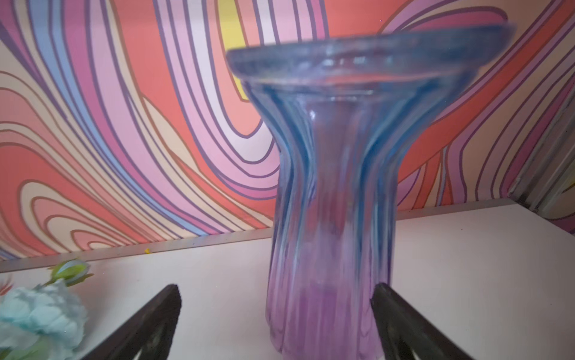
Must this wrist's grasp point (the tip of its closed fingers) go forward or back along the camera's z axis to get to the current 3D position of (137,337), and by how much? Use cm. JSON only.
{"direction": "back", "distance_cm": 3.1}

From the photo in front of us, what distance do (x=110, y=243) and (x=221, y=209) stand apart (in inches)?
7.41

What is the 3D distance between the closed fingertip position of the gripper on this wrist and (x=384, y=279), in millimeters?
158

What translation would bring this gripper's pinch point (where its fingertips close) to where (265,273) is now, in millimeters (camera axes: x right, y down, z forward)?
(-12, 59, 155)

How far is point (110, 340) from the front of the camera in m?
0.06

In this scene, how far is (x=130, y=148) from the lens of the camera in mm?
263

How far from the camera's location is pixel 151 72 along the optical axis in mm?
228

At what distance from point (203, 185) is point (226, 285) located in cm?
13.2

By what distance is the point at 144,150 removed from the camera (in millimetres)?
265

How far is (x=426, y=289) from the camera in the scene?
0.22m

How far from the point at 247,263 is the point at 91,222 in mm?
249

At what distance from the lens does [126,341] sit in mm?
60

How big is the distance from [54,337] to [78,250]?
8.32 inches

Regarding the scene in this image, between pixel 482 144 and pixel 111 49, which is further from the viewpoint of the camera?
pixel 482 144

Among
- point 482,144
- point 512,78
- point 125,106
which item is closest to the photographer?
point 125,106

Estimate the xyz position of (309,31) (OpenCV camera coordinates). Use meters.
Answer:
(0.037, -0.154, 0.223)

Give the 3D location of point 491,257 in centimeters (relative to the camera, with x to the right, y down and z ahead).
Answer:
(26.2, 8.8, 24.4)

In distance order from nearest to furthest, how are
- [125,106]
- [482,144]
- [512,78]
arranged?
[125,106] → [512,78] → [482,144]

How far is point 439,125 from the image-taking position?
11.17 inches

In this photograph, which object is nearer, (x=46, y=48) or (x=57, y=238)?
(x=46, y=48)

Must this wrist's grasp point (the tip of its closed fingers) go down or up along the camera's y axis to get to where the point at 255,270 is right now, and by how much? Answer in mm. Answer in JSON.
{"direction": "down", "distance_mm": 57}

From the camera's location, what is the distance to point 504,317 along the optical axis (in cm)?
19.2

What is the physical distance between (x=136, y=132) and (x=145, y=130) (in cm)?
1.2

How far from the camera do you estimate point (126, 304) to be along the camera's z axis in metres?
0.23

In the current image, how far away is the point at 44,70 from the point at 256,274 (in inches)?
12.53

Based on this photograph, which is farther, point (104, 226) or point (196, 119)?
point (104, 226)

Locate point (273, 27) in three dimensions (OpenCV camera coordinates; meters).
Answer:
(-0.003, -0.155, 0.219)
